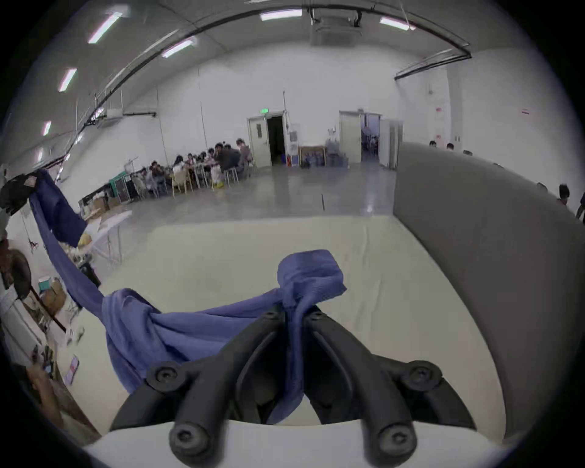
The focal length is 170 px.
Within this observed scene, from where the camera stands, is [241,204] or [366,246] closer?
[366,246]

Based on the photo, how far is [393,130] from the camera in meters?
4.662

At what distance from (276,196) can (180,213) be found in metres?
2.039

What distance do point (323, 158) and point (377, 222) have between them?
5572 mm

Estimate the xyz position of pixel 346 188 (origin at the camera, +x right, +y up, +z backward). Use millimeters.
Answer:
(1180, 1001, -3550)

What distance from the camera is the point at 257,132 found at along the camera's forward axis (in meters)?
6.052

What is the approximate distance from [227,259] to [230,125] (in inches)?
280.06

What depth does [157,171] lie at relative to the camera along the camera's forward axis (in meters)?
4.266

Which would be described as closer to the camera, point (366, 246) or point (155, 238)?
point (366, 246)

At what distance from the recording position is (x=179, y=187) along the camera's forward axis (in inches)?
188.31

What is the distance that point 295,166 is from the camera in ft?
20.933

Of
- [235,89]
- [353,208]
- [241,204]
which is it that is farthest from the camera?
[235,89]

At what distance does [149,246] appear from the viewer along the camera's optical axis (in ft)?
3.399

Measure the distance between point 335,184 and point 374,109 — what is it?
461.2cm

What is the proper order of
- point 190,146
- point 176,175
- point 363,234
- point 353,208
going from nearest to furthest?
1. point 363,234
2. point 353,208
3. point 176,175
4. point 190,146

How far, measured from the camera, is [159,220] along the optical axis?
2958 mm

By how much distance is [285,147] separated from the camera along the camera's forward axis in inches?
245.73

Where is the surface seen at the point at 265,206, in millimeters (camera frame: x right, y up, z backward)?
(-448, 470, -2862)

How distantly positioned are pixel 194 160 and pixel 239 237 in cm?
566.0

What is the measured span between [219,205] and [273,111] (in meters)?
4.855

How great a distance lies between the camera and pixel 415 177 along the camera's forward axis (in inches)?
30.02

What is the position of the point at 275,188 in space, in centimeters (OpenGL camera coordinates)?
(-37.6, 106.3, -388.4)

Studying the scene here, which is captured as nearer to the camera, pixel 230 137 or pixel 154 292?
pixel 154 292
